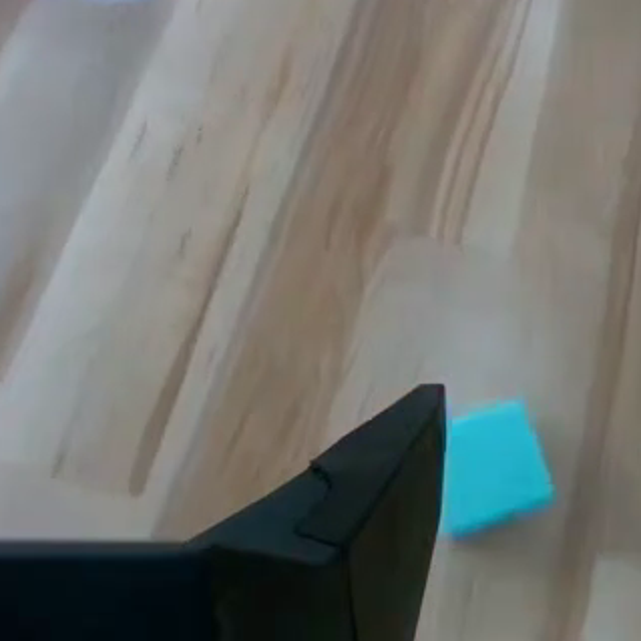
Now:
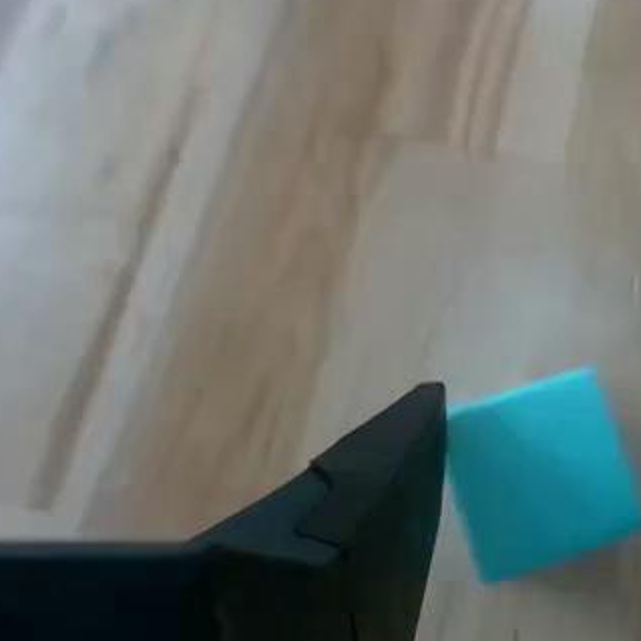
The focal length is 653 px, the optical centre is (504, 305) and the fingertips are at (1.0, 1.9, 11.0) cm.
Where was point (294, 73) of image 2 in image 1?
[319, 176]
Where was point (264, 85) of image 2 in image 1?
[297, 184]
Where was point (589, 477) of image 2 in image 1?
[523, 470]
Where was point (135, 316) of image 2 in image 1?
[204, 348]
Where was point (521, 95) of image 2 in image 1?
[482, 200]
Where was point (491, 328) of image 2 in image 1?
[457, 369]
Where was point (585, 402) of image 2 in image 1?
[522, 421]
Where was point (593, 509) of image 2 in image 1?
[524, 492]
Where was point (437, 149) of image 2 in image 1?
[421, 239]
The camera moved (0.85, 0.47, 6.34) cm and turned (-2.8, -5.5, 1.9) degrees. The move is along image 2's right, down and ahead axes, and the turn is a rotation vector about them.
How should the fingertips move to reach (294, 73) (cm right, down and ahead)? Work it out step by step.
In image 1: (319, 176)
Lens distortion: small
With the camera's turn undone = (319, 176) rotated by (2.8, 5.5, -1.9) degrees = (379, 151)
Parallax in x = 379 - 294 = 85 px
Pixels from centre = 379 - 504 = -125 px
Depth = (focal length · move right - pixels from centre · move ahead) / parallax = (653 · 0.85 - (-125) · 6.34) / 85 = (555.05 - (-792.5)) / 85 = 1347.55 / 85 = 15.9 cm
Right of the camera = (x - centre x) · depth / focal length = (294 - 504) · 15.9 / 653 = -5.1 cm
Down from the camera = (y - centre y) · depth / focal length = (73 - 305) · 15.9 / 653 = -5.6 cm
Offset = (right, down, depth) - fingertips = (-5.1, -5.6, 15.9) - (1.0, 1.9, 11.0) = (-6.1, -7.5, 4.9) cm
Between the fingers? no
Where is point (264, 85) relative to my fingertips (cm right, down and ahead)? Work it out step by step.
In image 1: (297, 184)
Lens distortion: small
With the camera's turn undone = (297, 184) rotated by (2.8, 5.5, -1.9) degrees = (358, 160)
Parallax in x = 358 - 264 = 94 px
Pixels from centre = 358 - 504 = -146 px
Depth = (focal length · move right - pixels from centre · move ahead) / parallax = (653 · 0.85 - (-146) · 6.34) / 94 = (555.05 - (-925.64)) / 94 = 1480.69 / 94 = 15.8 cm
Right of the camera = (x - centre x) · depth / focal length = (264 - 504) · 15.8 / 653 = -5.8 cm
Down from the camera = (y - centre y) · depth / focal length = (85 - 305) · 15.8 / 653 = -5.3 cm
Offset = (right, down, depth) - fingertips = (-5.8, -5.3, 15.8) - (1.0, 1.9, 11.0) = (-6.8, -7.2, 4.8) cm
Between the fingers? no
